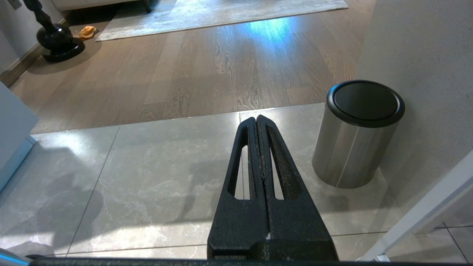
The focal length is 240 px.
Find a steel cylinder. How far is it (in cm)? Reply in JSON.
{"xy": [357, 133], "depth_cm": 63.9}
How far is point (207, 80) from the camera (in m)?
1.317
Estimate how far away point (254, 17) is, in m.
1.782
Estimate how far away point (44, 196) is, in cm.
92.4
